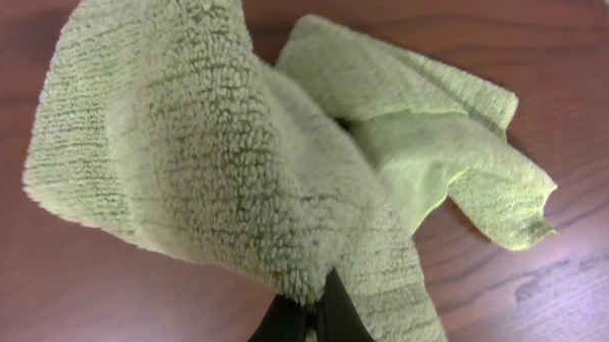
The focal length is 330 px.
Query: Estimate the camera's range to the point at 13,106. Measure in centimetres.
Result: 19.0 cm
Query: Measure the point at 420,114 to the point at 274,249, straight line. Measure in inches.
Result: 6.1 in
